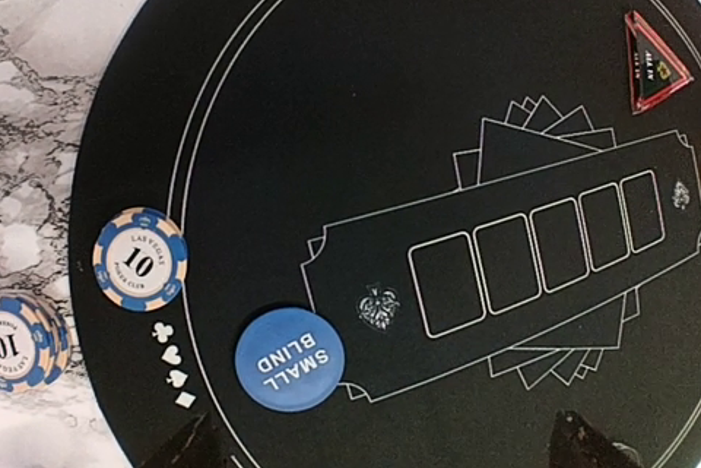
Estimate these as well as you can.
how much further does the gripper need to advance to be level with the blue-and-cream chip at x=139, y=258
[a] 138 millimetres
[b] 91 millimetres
b
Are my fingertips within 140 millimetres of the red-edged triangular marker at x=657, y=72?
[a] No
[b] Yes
a
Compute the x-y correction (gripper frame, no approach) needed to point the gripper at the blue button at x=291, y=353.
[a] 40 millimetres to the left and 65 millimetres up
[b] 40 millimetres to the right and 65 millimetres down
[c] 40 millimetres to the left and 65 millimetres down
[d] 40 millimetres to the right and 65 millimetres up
c
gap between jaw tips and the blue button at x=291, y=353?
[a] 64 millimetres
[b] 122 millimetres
b
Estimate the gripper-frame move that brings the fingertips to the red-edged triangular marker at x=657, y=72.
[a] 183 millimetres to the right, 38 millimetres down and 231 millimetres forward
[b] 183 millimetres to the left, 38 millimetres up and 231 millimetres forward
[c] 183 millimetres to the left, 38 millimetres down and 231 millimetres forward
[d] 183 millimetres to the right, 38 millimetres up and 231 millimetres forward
d
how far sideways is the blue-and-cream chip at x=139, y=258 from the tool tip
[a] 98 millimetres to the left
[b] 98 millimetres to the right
a
